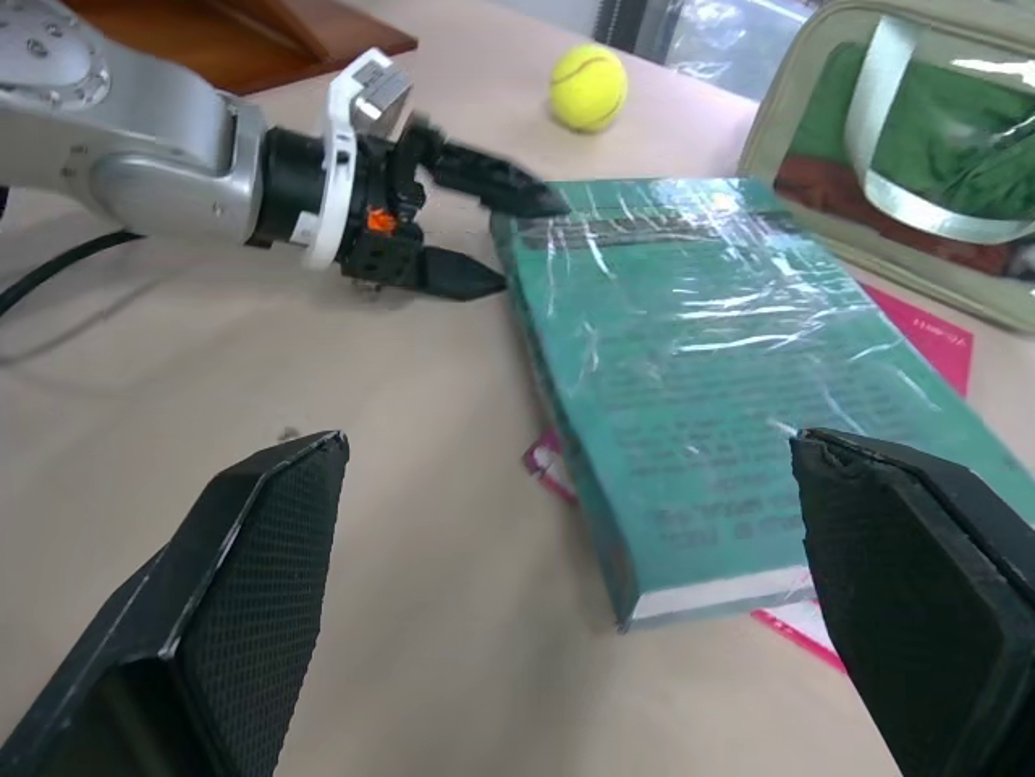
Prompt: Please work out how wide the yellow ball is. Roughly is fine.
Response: The span of the yellow ball from edge to edge is 6 centimetres.

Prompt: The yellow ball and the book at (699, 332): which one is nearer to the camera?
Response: Out of the yellow ball and the book at (699, 332), closest to the camera is the book.

